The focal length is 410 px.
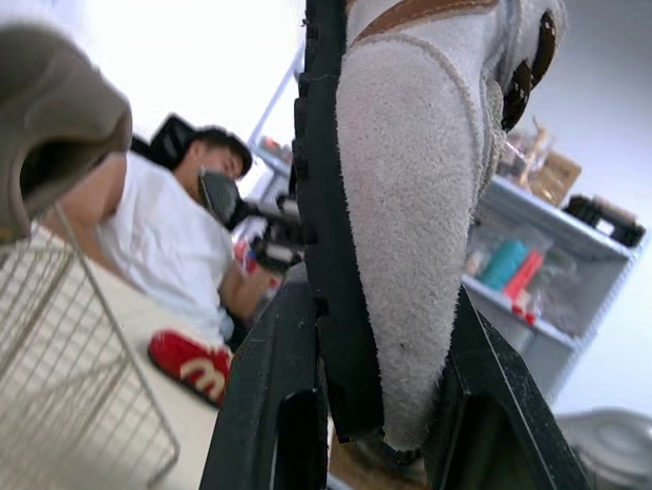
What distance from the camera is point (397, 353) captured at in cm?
6.1

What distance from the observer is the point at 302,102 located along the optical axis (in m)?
0.083

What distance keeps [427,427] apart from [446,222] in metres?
0.032

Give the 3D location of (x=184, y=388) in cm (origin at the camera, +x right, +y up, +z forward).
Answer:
(-19.3, -19.5, 56.3)

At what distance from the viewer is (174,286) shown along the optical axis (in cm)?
102.0

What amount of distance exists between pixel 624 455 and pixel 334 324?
0.289 meters

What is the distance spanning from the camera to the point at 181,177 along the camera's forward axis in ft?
4.022

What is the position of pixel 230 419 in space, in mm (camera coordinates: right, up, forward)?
(-13, -24, 58)

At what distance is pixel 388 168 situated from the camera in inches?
2.36

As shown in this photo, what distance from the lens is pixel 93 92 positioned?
21.1 cm

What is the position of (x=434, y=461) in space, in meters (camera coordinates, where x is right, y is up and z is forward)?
(0.017, -0.035, 0.066)

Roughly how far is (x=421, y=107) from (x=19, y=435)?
1.173ft

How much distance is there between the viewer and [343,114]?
6.4 centimetres

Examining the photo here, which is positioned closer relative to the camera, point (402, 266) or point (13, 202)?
point (402, 266)

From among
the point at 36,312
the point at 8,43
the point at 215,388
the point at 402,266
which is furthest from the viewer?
the point at 215,388

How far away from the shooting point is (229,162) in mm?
1249

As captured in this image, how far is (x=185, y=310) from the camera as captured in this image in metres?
1.034

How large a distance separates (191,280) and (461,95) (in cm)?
109.3

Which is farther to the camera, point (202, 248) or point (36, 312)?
point (202, 248)

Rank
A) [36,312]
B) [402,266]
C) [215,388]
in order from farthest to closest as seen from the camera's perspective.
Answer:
[215,388] → [36,312] → [402,266]

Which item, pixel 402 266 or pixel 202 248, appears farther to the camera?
pixel 202 248

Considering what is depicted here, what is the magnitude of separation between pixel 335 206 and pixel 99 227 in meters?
1.093

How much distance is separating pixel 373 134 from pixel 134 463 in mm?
427
